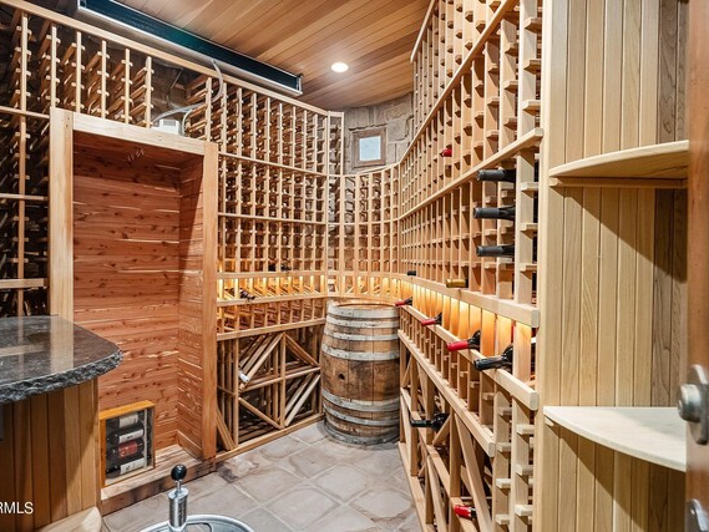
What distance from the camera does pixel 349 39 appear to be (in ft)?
9.50

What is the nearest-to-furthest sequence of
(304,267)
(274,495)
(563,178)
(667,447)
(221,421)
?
(667,447)
(563,178)
(274,495)
(221,421)
(304,267)

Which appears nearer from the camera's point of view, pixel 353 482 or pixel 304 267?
pixel 353 482

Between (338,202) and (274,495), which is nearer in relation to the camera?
(274,495)

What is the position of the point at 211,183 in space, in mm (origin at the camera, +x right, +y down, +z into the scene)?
(-1035, -593, 2708)

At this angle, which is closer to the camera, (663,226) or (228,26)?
(663,226)

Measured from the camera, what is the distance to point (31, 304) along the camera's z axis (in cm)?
211

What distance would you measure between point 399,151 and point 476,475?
10.6 feet

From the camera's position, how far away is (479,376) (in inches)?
60.6

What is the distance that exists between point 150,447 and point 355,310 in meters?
1.72

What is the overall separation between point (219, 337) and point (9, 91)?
78.5 inches

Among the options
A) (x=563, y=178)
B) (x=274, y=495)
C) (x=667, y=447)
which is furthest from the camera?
(x=274, y=495)

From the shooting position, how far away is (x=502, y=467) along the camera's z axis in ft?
4.08

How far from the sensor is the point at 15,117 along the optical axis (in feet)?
6.70

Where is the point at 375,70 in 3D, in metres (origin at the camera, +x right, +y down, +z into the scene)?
(0.18, -1.74, 3.38)

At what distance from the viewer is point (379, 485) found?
253 cm

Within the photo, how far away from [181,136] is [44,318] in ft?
4.55

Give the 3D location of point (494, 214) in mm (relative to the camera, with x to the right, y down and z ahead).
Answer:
(417, -154, 1157)

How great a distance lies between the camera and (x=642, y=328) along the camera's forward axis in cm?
100

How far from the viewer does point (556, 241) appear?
983 mm

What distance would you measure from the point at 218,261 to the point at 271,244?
0.53 metres

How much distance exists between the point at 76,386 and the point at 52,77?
1.85m

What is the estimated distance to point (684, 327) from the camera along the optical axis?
995mm
